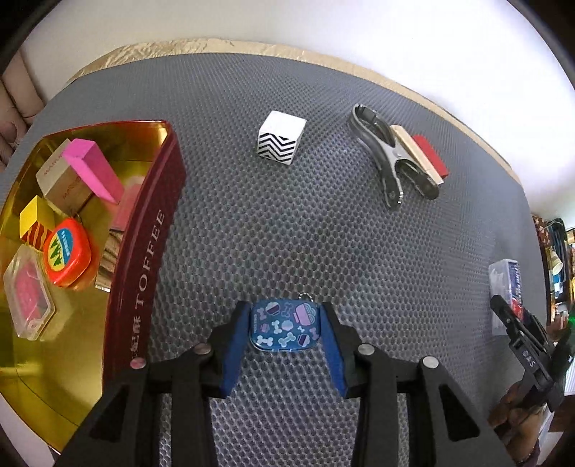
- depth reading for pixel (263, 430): 118 mm
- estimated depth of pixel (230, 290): 146 mm
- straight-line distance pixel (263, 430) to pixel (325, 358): 73 mm
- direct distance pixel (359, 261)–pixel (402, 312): 60 mm
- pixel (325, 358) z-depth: 143 mm
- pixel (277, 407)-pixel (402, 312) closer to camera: Pixel (277, 407)
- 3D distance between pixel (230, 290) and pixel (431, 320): 181 mm
